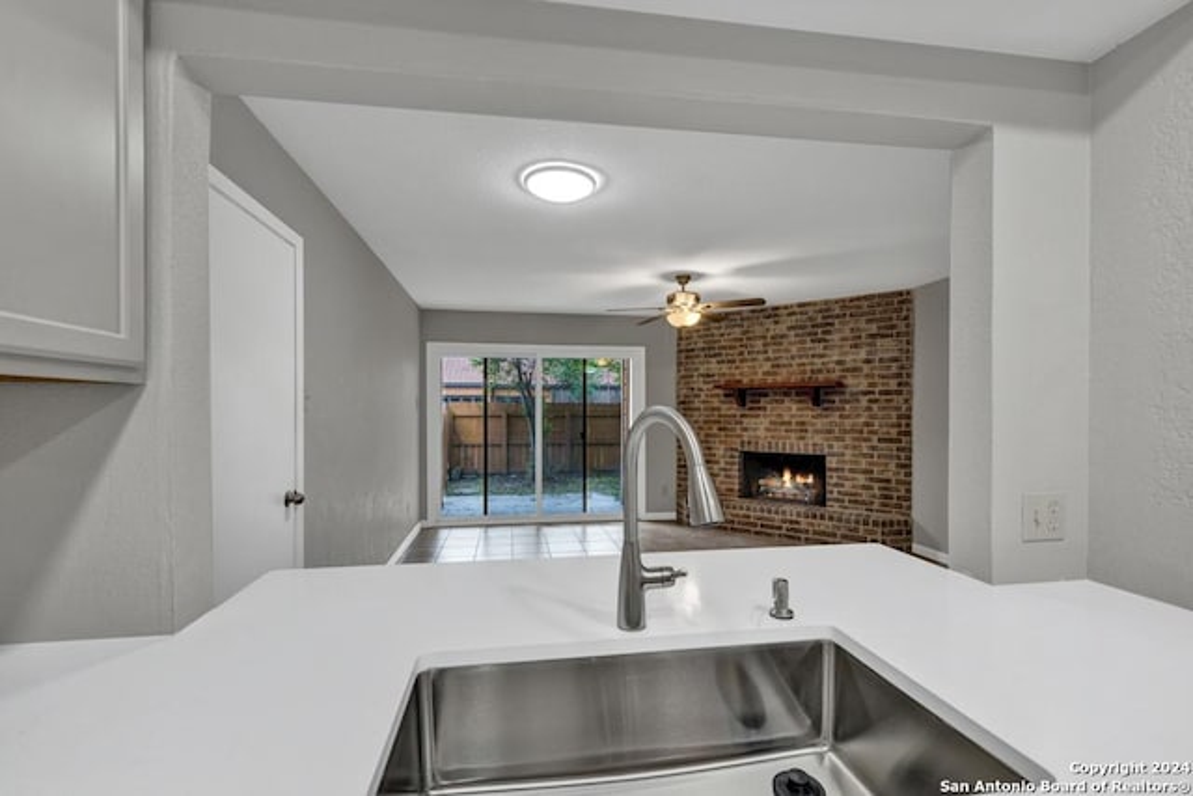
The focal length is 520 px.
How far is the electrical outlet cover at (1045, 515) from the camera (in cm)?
127.1
